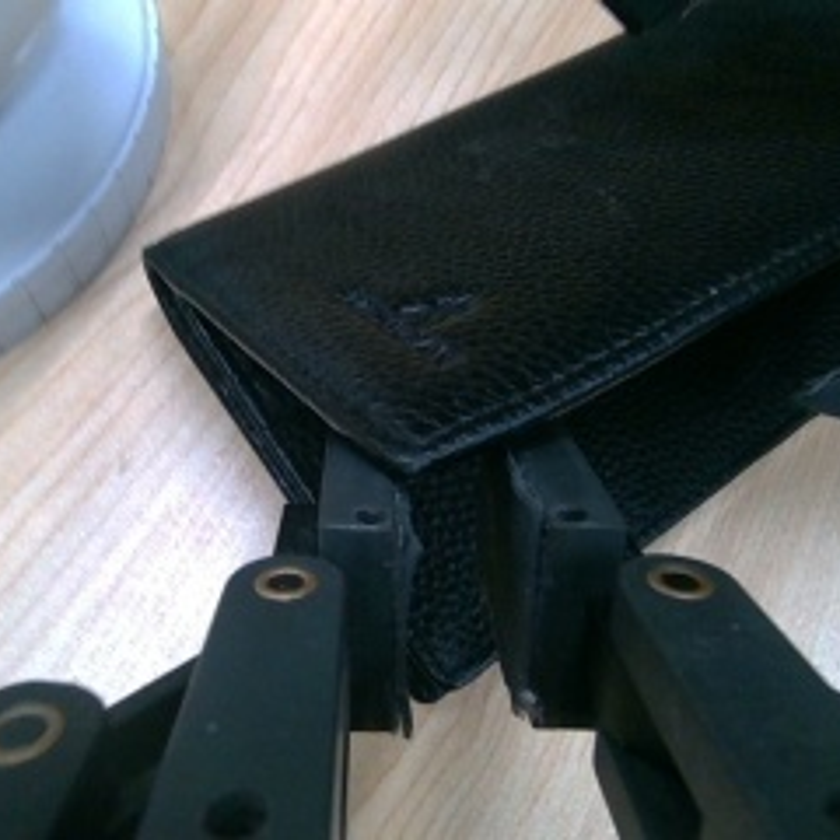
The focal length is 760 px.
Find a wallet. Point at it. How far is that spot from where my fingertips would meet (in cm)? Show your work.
Where the fingertips would meet: at (425, 470), depth ≈ 11.4 cm
Wallet: at (593, 264), depth ≈ 9.6 cm
Ahead = object depth - fingertip depth = 9.6 - 11.4 = -1.8 cm
Right of the fingertips ≈ 2.0 cm
Down from the fingertips ≈ -2.7 cm
Distance = √(ahead² + right² + down²) = √((-1.8)² + 2.0² + (-2.7)²) = 3.8 cm
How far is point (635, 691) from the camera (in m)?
0.07
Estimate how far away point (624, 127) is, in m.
0.13
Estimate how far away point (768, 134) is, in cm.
11.7
